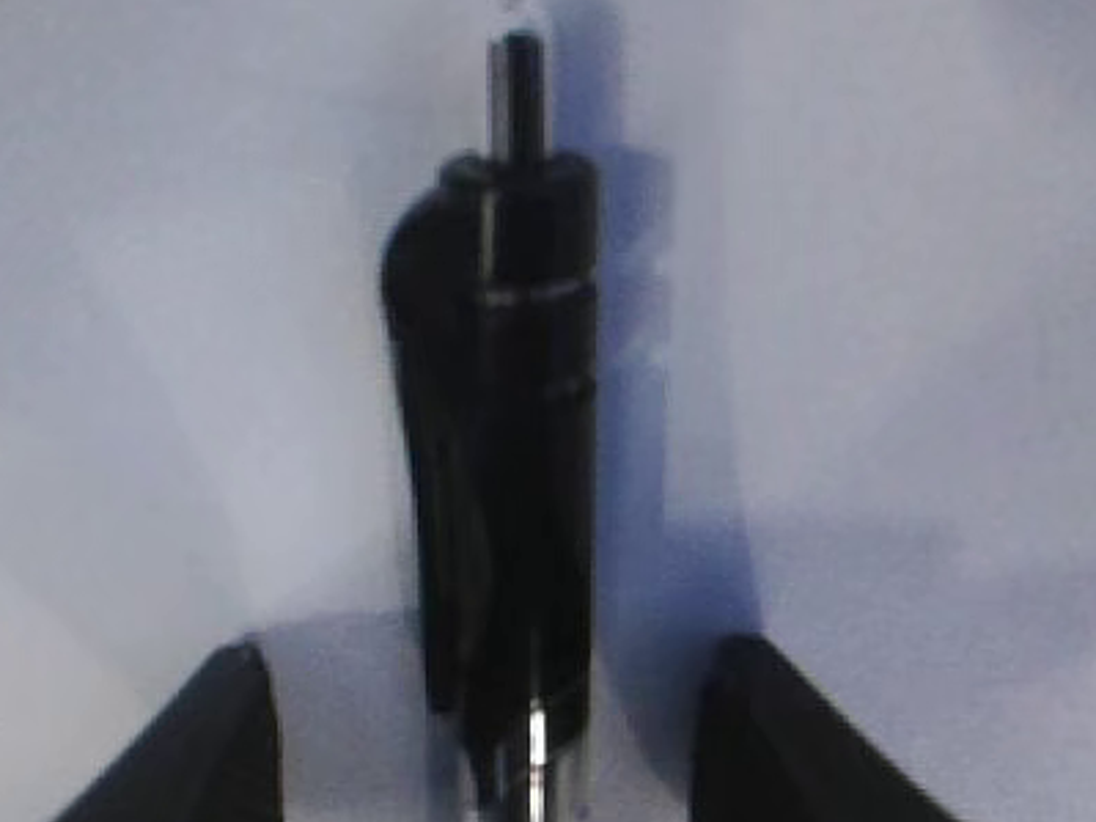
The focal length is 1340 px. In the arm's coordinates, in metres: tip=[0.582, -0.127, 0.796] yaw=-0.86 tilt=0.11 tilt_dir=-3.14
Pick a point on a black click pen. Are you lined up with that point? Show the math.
Black click pen: at (501, 617)
Where the gripper would land: (479, 683)
Offset right in the picture ≈ 0.002 m
Offset up in the picture ≈ 0.015 m
Picture right, in the arm's axes = (cos(yaw), sin(yaw)) = (cos(-0.86), sin(-0.86)) = (0.652, -0.758)
Picture up, in the arm's axes = (-sin(yaw), cos(yaw)) = (0.758, 0.652)
Move = offset right * picture right + offset up * picture up = 0.002 * (0.652, -0.758) + 0.015 * (0.758, 0.652) = (0.013, 0.008) m
Target = tip + move = (0.582, -0.127) + (0.013, 0.008) = (0.595, -0.119) m
Distance to move = sqrt(0.013^2 + 0.008^2) = 0.015 m
Lined up (within 0.02 m)? 0.015 < 0.02, so yes
